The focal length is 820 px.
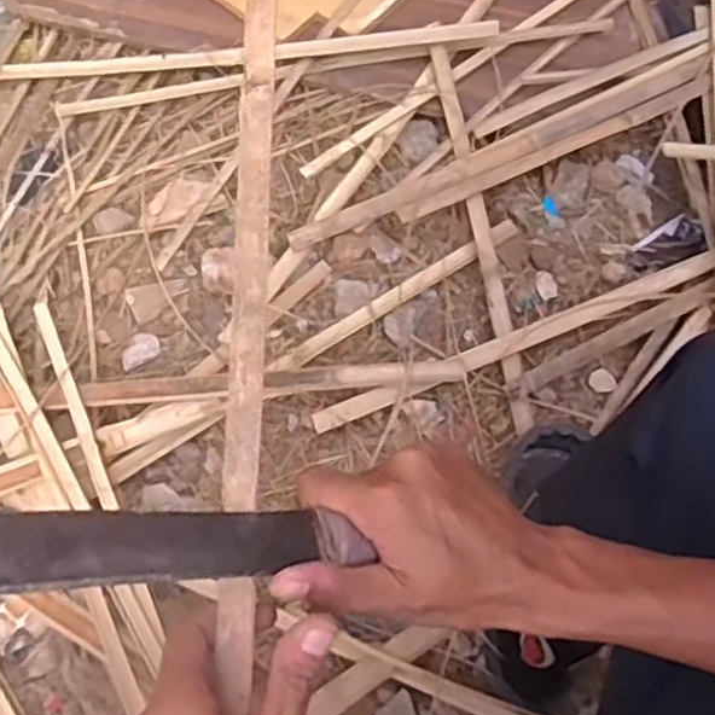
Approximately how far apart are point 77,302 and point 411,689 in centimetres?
59.4

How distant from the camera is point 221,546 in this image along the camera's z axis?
0.393 meters

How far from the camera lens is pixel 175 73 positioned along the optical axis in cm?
111.9

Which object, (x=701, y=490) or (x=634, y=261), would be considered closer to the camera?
(x=701, y=490)

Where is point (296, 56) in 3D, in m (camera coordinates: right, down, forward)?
(-0.085, -0.417, 1.079)

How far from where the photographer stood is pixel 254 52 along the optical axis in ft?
1.474

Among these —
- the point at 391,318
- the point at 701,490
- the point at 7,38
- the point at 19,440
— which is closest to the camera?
the point at 701,490

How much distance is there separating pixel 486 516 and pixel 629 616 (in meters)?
0.084

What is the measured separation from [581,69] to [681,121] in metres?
0.151

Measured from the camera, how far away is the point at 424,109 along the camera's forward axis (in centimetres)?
109.1

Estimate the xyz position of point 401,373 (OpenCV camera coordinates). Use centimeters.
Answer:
(5.1, 1.5, 96.9)

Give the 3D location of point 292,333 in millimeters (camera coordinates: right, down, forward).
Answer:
(-81, -33, 1024)

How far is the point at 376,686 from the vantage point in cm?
86.8

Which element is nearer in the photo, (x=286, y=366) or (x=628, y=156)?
(x=286, y=366)

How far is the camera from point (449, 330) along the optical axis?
3.457 ft

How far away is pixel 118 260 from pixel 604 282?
2.072 feet

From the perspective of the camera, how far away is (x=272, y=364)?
1.001 metres

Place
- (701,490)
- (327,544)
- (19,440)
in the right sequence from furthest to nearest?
(19,440) → (701,490) → (327,544)

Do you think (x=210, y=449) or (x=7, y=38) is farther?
(x=7, y=38)

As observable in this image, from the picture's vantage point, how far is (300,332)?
1.026 metres

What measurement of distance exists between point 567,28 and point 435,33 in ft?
0.668

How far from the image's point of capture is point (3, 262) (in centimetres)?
101.2

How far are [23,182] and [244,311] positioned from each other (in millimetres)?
756
